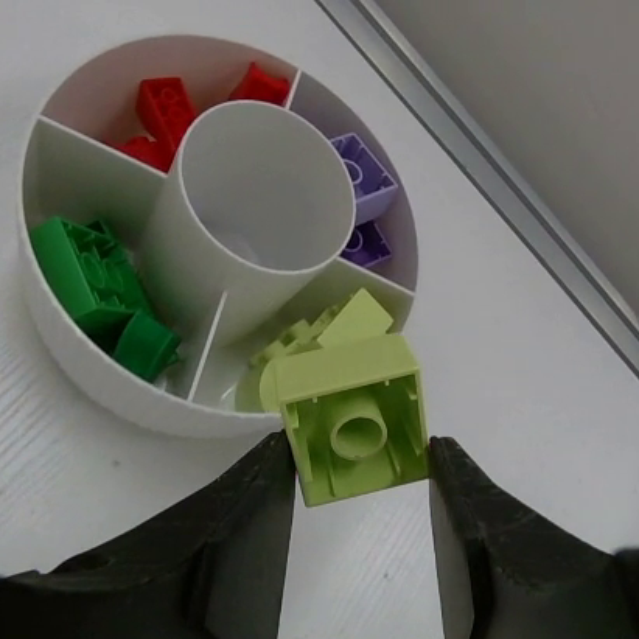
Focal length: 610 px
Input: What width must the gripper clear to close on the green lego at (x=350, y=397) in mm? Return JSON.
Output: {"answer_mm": 31}
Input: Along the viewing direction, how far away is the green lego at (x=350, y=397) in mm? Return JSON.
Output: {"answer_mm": 139}
